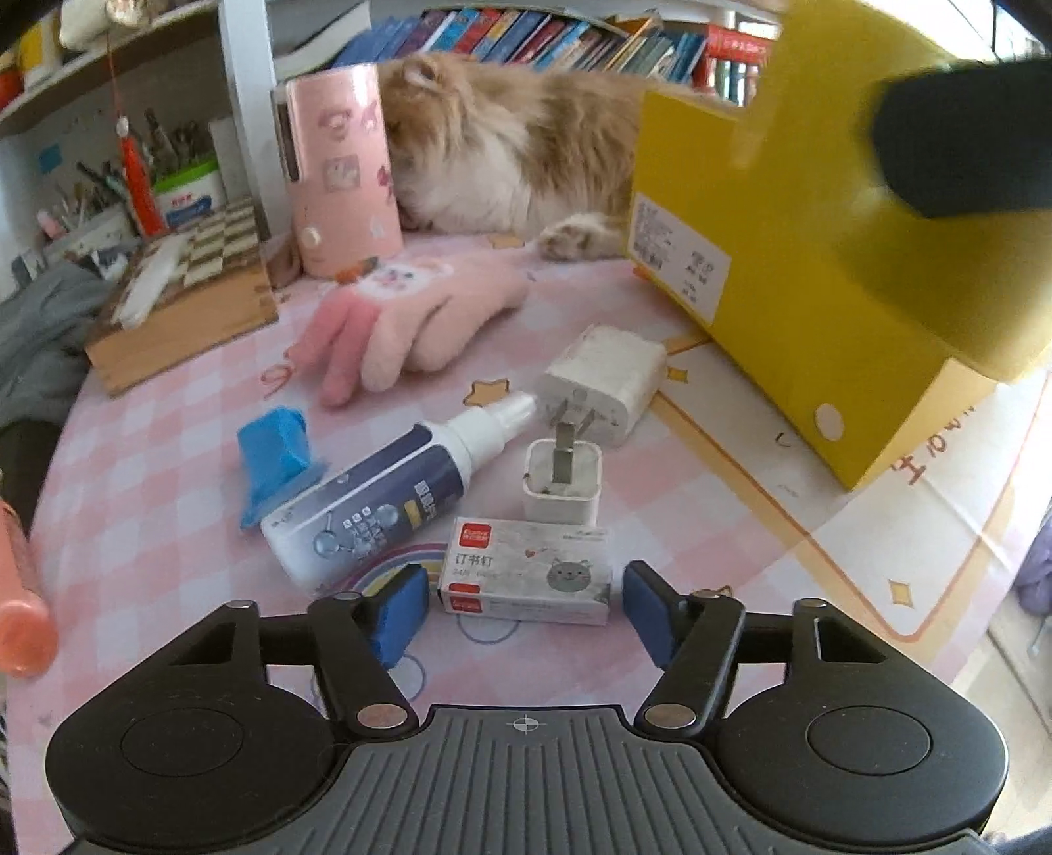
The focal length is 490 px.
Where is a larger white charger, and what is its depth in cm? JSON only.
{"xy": [605, 381], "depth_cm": 19.9}
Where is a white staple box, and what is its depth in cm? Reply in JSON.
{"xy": [526, 572], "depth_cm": 14.7}
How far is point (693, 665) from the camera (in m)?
0.073
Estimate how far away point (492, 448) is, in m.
0.185
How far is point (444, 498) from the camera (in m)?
0.172
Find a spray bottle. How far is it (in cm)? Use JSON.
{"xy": [374, 499], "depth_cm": 15.6}
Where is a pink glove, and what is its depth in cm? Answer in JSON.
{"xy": [421, 323], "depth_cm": 22.7}
